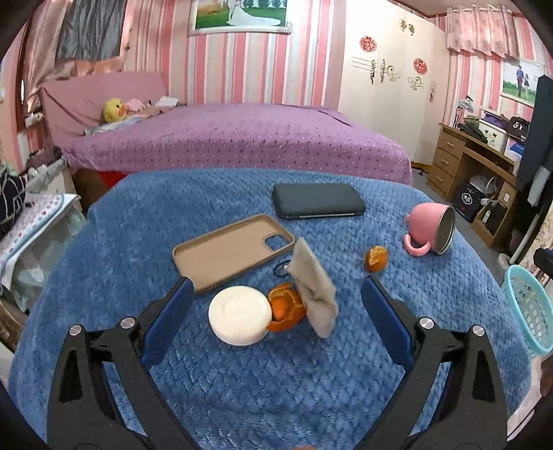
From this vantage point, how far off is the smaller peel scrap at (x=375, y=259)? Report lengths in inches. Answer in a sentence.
I'd estimate 9.4 inches.
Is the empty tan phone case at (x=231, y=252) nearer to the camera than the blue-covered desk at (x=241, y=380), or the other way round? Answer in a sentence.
The blue-covered desk is nearer.
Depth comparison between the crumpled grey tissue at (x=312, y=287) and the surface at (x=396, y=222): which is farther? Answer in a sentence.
The surface at (x=396, y=222) is further away.
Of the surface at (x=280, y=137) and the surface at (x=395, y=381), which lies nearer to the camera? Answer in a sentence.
The closer one is the surface at (x=395, y=381).
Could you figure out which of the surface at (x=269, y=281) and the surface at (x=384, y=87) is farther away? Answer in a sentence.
My answer is the surface at (x=384, y=87).
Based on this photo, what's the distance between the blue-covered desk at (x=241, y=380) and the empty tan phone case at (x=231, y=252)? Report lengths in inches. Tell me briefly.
Roughly 5.9 inches in a straight line.
